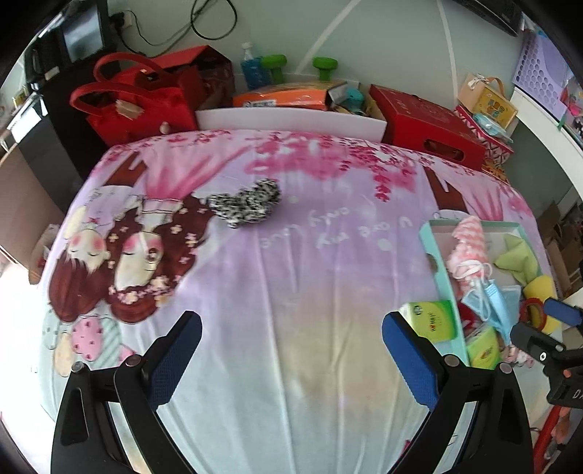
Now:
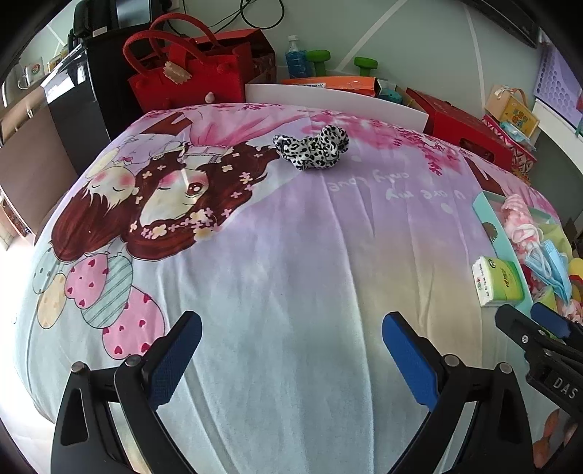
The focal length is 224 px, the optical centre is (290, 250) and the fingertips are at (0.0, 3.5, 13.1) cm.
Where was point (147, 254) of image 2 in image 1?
[127, 317]
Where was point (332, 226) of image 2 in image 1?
[260, 288]
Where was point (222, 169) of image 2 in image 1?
[172, 231]
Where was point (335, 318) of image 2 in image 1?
[259, 368]
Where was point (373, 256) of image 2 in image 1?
[294, 314]
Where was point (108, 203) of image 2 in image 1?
[87, 268]
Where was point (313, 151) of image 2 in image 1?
[244, 212]
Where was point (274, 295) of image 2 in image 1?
[215, 351]
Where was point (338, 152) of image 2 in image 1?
[269, 206]
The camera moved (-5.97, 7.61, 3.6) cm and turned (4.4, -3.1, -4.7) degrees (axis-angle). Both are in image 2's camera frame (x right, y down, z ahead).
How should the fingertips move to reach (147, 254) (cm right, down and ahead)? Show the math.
Match in image 1: (127, 317)
Lens distortion: too large to triangulate
Depth by eye: about 17.1 cm
Right of the camera: about -12.7 cm
Down from the camera: about 0.3 cm
From the fingertips = (right, down, depth) - fingertips = (-12.7, 0.3, 17.1) - (0.0, 3.5, 13.1) = (-12.7, -3.2, 4.0) cm
If I closed now, would that point be between the fingertips? no
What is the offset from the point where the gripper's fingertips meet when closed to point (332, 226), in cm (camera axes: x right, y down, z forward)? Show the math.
Match in image 1: (260, 288)
Lens distortion: small
With the camera's turn undone = (260, 288) rotated by (-4.4, 3.1, 4.7) degrees = (268, 304)
Shift in y = 304 - 226 = 78 px
Pixels from centre = 304 - 250 = 54 px
Depth = (focal length * move down - pixels from centre * move ahead) / shift = (224 * 7.61 - 54 * 3.6) / 78 = (1704.64 - 194.4) / 78 = 1510.24 / 78 = 19.4 cm
Right of the camera = (x - centre x) * depth / focal length = (332 - 290) * 19.4 / 224 = 3.6 cm
Down from the camera = (y - centre y) * depth / focal length = (226 - 250) * 19.4 / 224 = -2.1 cm
From the fingertips = (right, down, depth) - fingertips = (3.6, -2.1, 19.4) - (0.0, 3.5, 13.1) = (3.6, -5.6, 6.3) cm
If I closed now, would that point be between the fingertips? no
